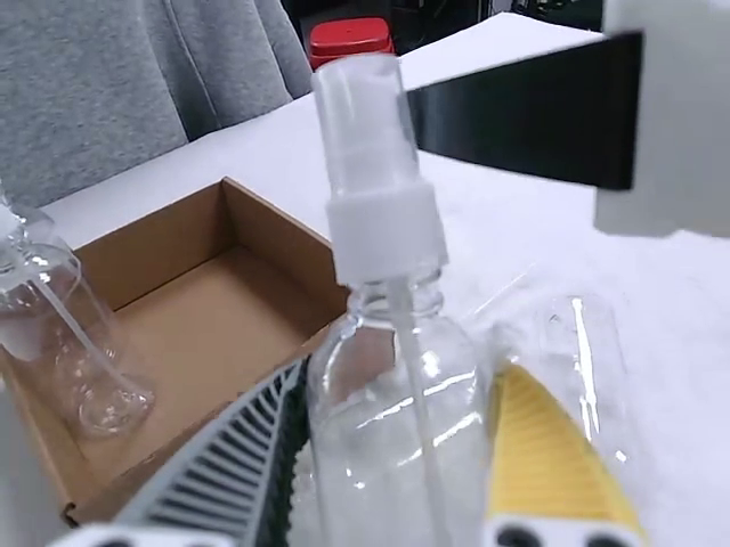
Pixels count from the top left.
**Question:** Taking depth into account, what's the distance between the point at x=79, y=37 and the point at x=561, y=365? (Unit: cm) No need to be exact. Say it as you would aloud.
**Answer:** Forty-three centimetres.

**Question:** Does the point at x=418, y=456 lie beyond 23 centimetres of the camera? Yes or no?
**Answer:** No.

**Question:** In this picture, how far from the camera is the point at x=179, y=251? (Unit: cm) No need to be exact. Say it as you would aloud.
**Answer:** Thirty-five centimetres.

